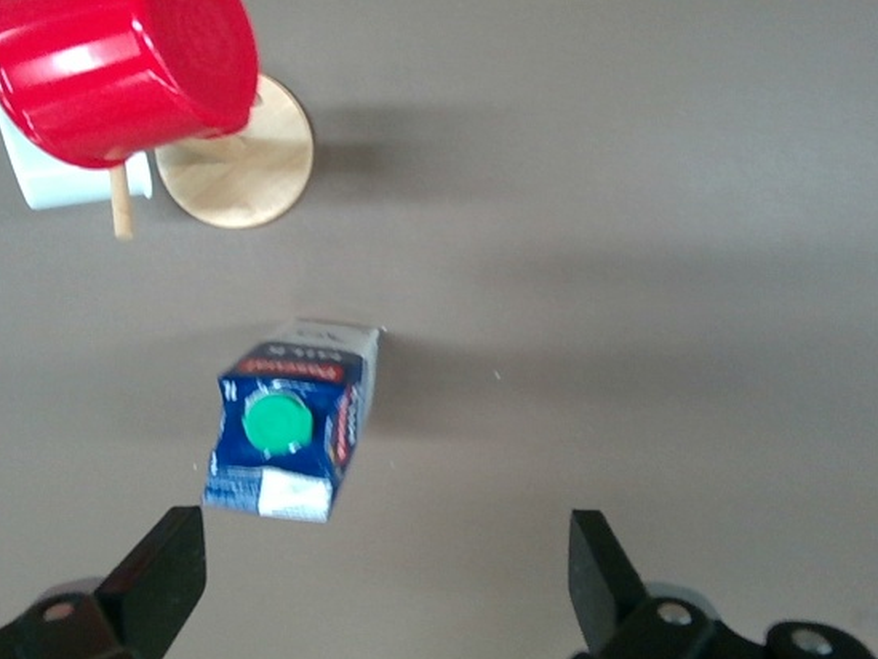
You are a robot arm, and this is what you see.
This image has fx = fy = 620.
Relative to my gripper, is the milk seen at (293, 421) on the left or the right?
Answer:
Left
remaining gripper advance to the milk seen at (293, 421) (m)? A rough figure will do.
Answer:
0.16 m
